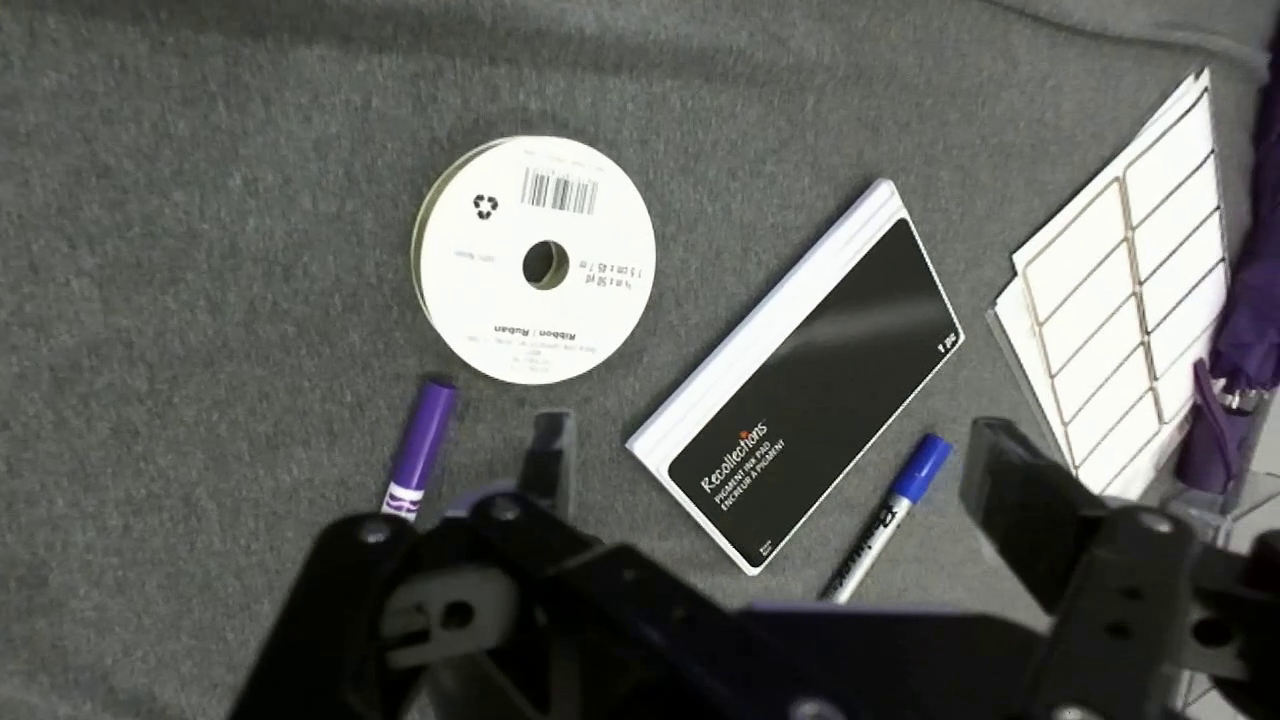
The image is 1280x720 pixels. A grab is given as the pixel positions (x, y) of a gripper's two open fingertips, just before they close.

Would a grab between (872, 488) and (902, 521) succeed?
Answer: Yes

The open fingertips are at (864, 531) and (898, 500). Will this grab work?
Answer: No

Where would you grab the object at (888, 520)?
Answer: [[868, 487], [902, 529]]

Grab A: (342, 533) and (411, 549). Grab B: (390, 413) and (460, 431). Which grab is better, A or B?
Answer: B

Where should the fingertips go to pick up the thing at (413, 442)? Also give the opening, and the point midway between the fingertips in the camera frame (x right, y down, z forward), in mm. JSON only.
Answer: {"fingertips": [[377, 430], [458, 448]], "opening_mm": 36, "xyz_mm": [-94, 33, 315]}

